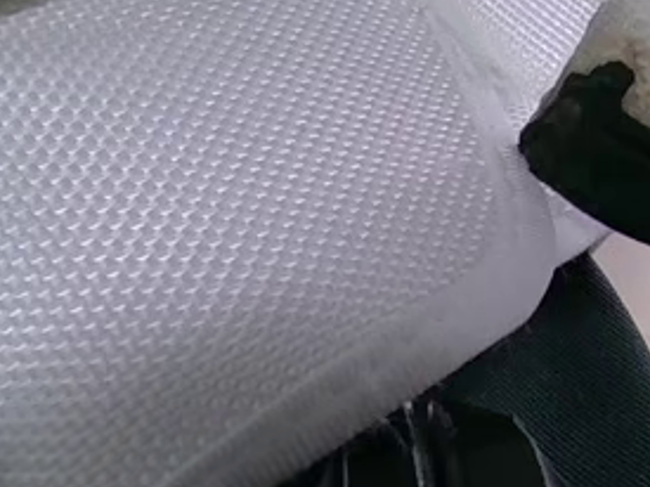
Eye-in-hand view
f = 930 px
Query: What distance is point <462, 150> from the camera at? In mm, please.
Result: 92 mm
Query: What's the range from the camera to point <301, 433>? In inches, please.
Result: 3.1 in
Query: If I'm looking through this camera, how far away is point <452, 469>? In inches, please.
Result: 3.0 in
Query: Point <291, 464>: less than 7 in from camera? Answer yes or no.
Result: Yes
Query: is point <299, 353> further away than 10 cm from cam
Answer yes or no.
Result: No
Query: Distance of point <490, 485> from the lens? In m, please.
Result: 0.073 m
